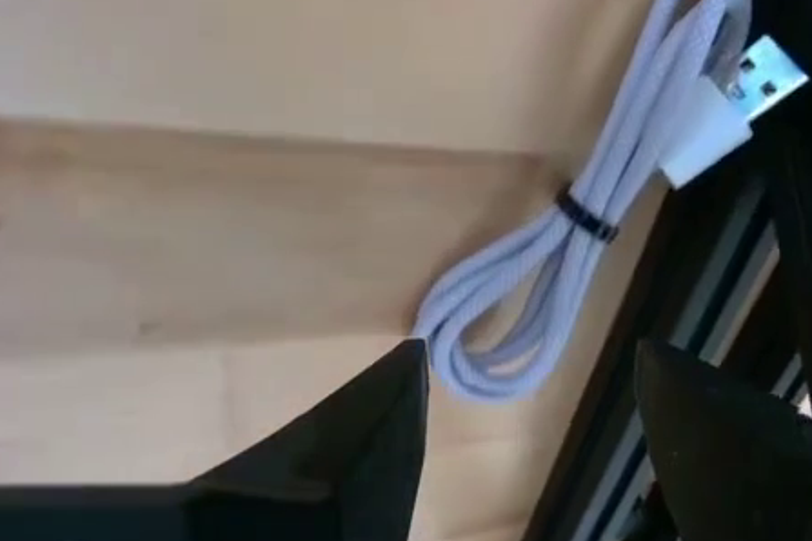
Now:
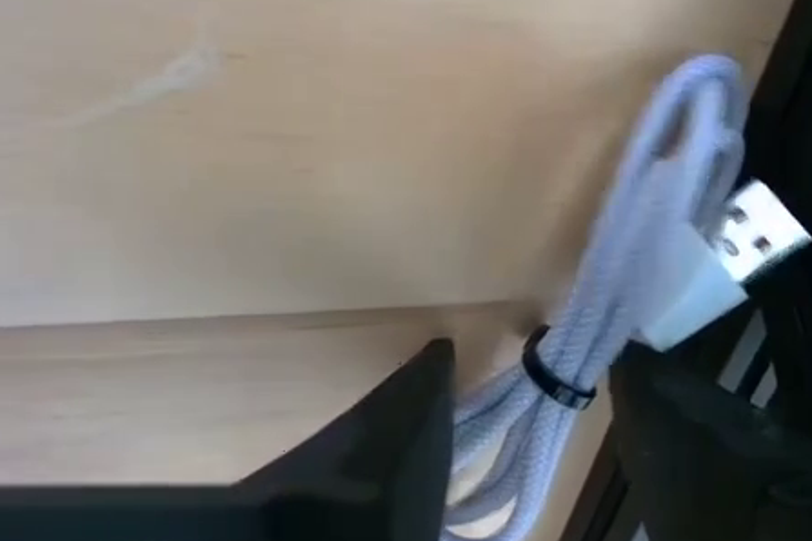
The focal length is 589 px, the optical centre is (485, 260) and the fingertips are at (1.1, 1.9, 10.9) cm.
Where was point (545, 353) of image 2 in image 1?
[578, 187]
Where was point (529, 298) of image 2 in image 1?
[562, 153]
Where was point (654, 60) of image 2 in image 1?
out of view
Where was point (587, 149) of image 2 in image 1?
[616, 17]
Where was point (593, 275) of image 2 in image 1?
[622, 117]
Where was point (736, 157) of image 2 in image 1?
[745, 20]
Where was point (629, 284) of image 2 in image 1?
[654, 122]
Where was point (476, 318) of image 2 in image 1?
[512, 174]
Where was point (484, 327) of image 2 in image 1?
[517, 186]
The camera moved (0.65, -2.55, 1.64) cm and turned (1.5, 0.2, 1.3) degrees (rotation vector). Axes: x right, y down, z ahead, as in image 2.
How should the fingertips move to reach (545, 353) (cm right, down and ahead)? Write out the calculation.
In image 1: (578, 187)
Lens distortion: small
With the camera's turn undone = (578, 187) rotated by (-1.5, -0.2, -1.3) degrees = (574, 201)
Parallax in y = 201 − 353 = -152 px
Pixels from centre = 201 − 260 = -59 px
Depth = (focal length × move down − pixels from centre × move ahead) / parallax = (589 × (-2.55) − (-59) × 1.64) / (-152) = (-1501.95 − (-96.76)) / (-152) = -1405.19 / (-152) = 9.2 cm
Right of the camera = (x − centre x) × depth / focal length = (545 − 485) × 9.2 / 589 = 0.9 cm
Down from the camera = (y − centre y) × depth / focal length = (353 − 260) × 9.2 / 589 = 1.5 cm
Offset = (right, down, depth) − fingertips = (0.9, 1.5, 9.2) − (1.1, 1.9, 10.9) = (-0.2, -0.4, -1.7) cm
Between the fingers? yes
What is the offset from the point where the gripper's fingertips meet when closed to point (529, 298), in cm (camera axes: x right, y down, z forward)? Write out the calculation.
In image 1: (562, 153)
Lens distortion: small
With the camera's turn undone = (562, 153) rotated by (-1.5, -0.2, -1.3) degrees = (557, 167)
Parallax in y = 167 − 298 = -131 px
Pixels from centre = 167 − 260 = -93 px
Depth = (focal length × move down − pixels from centre × move ahead) / parallax = (589 × (-2.55) − (-93) × 1.64) / (-131) = (-1501.95 − (-152.52)) / (-131) = -1349.43 / (-131) = 10.3 cm
Right of the camera = (x − centre x) × depth / focal length = (529 − 485) × 10.3 / 589 = 0.8 cm
Down from the camera = (y − centre y) × depth / focal length = (298 − 260) × 10.3 / 589 = 0.7 cm
Offset = (right, down, depth) − fingertips = (0.8, 0.7, 10.3) − (1.1, 1.9, 10.9) = (-0.3, -1.2, -0.6) cm
Between the fingers? maybe
